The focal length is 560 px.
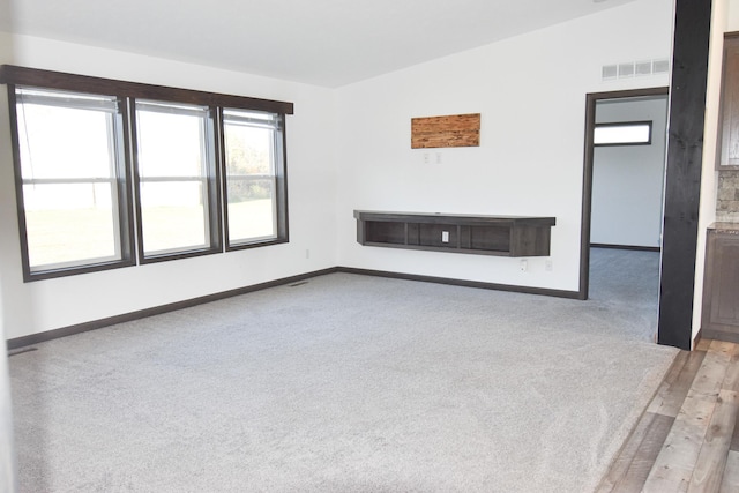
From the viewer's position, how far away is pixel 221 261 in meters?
5.84

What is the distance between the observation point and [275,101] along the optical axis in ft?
20.5

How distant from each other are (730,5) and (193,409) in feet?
16.6

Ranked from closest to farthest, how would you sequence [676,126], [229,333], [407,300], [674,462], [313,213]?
[674,462] < [676,126] < [229,333] < [407,300] < [313,213]

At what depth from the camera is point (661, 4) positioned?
503 centimetres

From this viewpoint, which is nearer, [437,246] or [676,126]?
[676,126]

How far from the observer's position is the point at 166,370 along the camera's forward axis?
3.80 metres

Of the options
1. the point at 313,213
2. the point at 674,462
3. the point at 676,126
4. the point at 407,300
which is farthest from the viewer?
the point at 313,213

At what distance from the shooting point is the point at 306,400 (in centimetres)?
327

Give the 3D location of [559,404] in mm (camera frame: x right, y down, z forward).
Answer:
(1079, 899, 3154)

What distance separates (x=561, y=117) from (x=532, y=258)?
149cm

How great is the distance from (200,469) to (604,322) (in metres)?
3.68

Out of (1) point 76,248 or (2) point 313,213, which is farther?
(2) point 313,213

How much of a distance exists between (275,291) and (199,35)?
2.82m

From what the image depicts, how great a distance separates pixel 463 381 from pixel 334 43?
3.46 m

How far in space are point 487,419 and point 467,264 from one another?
354cm

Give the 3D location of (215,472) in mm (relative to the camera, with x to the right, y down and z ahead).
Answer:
(-694, 1019, 2500)

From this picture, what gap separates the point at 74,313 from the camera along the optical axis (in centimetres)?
465

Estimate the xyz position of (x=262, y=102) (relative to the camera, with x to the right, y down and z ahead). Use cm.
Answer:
(-117, -158, 607)

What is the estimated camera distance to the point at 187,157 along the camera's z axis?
5543mm

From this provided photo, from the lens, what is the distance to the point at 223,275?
5.89 m

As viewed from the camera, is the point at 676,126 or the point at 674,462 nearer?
the point at 674,462

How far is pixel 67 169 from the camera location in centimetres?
460
